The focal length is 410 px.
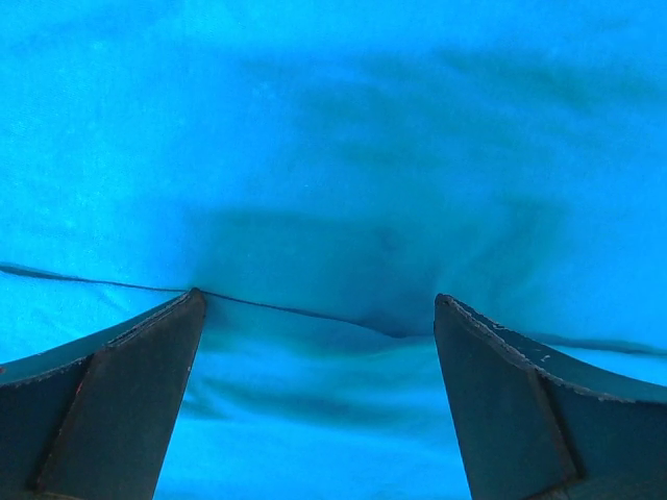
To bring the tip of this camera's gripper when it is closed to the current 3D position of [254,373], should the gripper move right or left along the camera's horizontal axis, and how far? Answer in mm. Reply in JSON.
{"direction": "left", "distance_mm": 26}

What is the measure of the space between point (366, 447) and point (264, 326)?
79 mm

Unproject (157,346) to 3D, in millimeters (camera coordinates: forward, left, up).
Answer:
(114, 49, -26)

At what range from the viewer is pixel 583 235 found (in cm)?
14.9

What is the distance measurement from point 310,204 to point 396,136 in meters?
0.036

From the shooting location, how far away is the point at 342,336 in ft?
0.534

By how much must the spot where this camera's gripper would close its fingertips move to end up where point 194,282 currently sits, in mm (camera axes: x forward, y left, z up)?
(1, 45, 7)

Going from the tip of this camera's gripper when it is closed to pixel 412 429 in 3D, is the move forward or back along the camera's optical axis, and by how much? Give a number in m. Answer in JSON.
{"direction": "forward", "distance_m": 0.034}

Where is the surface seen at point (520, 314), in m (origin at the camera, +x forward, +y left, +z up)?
(0.162, -0.075, -0.024)

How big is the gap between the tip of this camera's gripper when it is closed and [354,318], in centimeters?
2.0

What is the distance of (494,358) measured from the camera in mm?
92

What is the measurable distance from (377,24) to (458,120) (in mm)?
39

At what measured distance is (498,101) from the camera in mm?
129

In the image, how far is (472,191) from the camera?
0.141 meters

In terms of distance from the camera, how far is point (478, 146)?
0.135m

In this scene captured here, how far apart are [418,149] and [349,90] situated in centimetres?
3.0

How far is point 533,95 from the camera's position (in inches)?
5.05

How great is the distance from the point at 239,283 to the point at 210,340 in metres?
0.028

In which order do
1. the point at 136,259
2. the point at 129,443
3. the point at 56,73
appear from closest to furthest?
the point at 129,443, the point at 56,73, the point at 136,259

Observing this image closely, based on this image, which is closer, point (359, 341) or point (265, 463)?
point (359, 341)

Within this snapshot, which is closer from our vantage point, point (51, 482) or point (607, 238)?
point (51, 482)

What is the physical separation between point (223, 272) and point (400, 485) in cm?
13.7

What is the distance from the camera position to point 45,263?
0.144m

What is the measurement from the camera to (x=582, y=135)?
0.439ft

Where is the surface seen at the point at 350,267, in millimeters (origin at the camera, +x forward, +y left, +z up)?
(151, -7, -5)

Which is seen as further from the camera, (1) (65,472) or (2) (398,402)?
(2) (398,402)

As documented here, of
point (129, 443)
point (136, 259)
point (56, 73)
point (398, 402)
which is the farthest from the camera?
point (398, 402)
